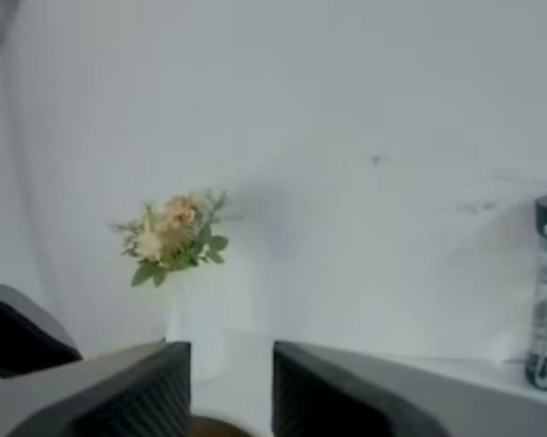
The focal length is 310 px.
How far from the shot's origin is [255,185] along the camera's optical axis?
541mm

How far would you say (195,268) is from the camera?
1.626 ft

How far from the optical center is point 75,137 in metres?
0.82

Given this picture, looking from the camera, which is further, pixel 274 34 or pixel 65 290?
pixel 65 290

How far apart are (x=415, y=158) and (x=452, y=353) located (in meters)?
0.30

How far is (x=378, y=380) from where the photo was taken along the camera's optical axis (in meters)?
0.09

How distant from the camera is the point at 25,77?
0.95 m

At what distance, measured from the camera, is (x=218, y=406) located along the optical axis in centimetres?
44.3

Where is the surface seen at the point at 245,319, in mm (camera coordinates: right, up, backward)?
(-54, -210, -631)

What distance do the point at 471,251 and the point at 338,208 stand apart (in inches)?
7.74

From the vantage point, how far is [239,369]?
20.78 inches

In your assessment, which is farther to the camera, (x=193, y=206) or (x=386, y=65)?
(x=193, y=206)

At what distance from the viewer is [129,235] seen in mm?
534

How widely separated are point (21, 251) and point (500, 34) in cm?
179.5

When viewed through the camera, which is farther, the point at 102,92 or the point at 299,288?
the point at 102,92

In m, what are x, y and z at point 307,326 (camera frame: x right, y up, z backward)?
(0.064, -0.194, -0.558)

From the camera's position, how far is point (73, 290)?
3.589 feet

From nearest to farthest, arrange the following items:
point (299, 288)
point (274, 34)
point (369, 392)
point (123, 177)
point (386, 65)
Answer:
point (369, 392), point (386, 65), point (274, 34), point (299, 288), point (123, 177)

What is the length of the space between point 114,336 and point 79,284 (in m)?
0.25

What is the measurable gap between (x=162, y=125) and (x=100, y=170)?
30.6 centimetres

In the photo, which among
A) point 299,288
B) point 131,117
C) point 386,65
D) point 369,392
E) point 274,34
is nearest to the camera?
point 369,392

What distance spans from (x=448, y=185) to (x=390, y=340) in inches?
10.16

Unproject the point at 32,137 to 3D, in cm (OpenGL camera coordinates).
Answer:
(-97.1, 31.6, -101.3)
